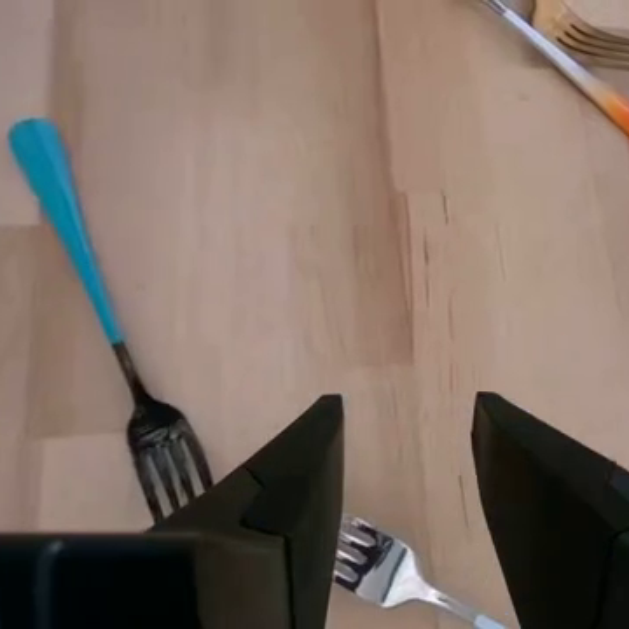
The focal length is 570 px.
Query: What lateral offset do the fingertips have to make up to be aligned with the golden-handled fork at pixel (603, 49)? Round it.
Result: 11 cm right, more or less.
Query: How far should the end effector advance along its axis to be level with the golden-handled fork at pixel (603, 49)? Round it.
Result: 21 cm ahead.
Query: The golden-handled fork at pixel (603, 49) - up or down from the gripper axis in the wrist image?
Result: Up, in the image.
